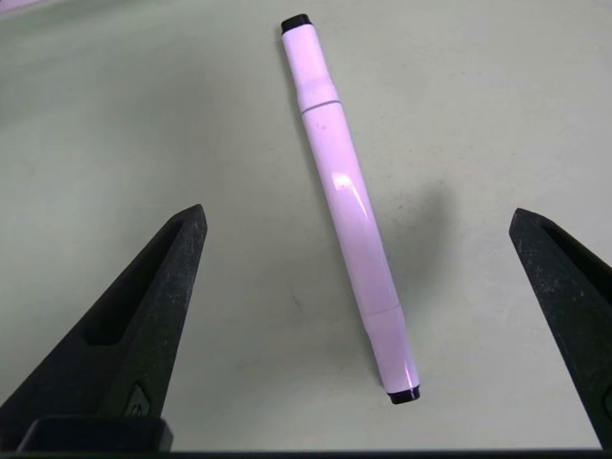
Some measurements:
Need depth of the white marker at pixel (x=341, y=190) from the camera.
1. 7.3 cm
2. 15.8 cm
2
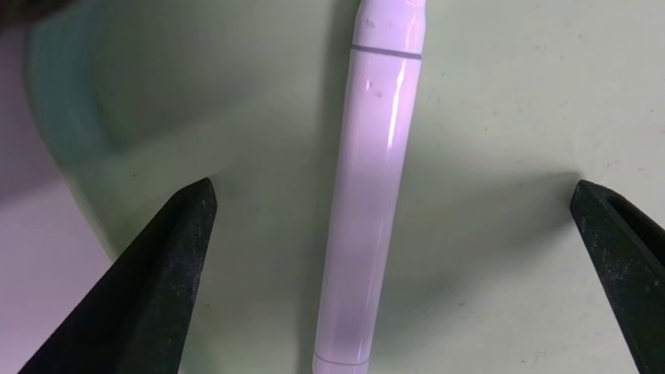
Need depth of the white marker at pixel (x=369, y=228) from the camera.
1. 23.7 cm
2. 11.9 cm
2
